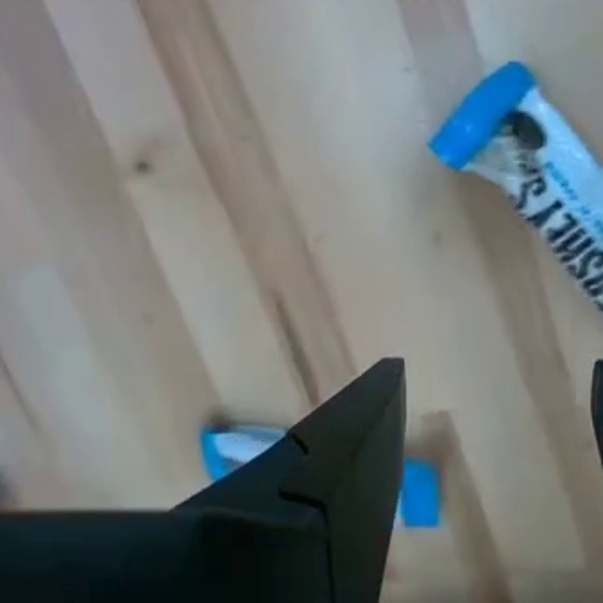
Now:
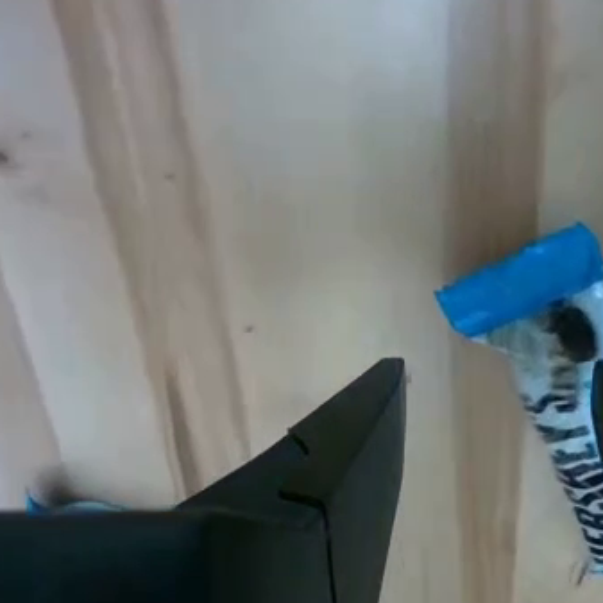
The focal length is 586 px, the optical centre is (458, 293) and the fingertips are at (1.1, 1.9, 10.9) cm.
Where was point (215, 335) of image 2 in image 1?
[300, 253]
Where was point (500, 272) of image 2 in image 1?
[465, 114]
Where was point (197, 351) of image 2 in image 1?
[292, 275]
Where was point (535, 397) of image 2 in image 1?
[517, 191]
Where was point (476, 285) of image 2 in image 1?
[452, 126]
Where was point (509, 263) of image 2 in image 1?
[469, 104]
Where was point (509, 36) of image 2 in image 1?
out of view
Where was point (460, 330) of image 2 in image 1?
[452, 165]
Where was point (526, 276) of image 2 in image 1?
[483, 110]
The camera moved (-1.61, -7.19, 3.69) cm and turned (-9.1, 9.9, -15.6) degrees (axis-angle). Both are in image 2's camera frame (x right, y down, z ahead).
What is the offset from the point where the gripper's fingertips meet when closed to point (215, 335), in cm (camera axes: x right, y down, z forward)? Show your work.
In image 1: (300, 253)
Lens distortion: small
Without the rotation = (300, 253) rotated by (9.1, -9.9, 15.6) degrees = (211, 93)
Shift in y = 93 - 335 = -242 px
Pixels from centre = 93 - 293 = -200 px
Depth = (focal length × move down - pixels from centre × move ahead) / shift = (586 × (-7.19) - (-200) × 3.69) / (-242) = (-4213.34 - (-738)) / (-242) = -3475.34 / (-242) = 14.4 cm
Right of the camera = (x - centre x) × depth / focal length = (215 - 458) × 14.4 / 586 = -6.0 cm
Down from the camera = (y - centre y) × depth / focal length = (335 - 293) × 14.4 / 586 = 1.0 cm
From the fingertips = (right, down, depth) - fingertips = (-6.0, 1.0, 14.4) - (1.1, 1.9, 10.9) = (-7.1, -0.9, 3.5) cm
Between the fingers? no
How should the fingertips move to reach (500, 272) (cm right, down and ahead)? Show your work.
In image 1: (465, 114)
Lens distortion: small
Without the rotation = (465, 114) rotated by (9.1, -9.9, 15.6) degrees = (426, 1)
Shift in y = 1 - 272 = -271 px
Pixels from centre = 1 - 293 = -292 px
Depth = (focal length × move down - pixels from centre × move ahead) / shift = (586 × (-7.19) - (-292) × 3.69) / (-271) = (-4213.34 - (-1077.48)) / (-271) = -3135.86 / (-271) = 11.6 cm
Right of the camera = (x - centre x) × depth / focal length = (500 - 458) × 11.6 / 586 = 0.8 cm
Down from the camera = (y - centre y) × depth / focal length = (272 - 293) × 11.6 / 586 = -0.4 cm
From the fingertips = (right, down, depth) - fingertips = (0.8, -0.4, 11.6) - (1.1, 1.9, 10.9) = (-0.3, -2.3, 0.7) cm
Between the fingers? no
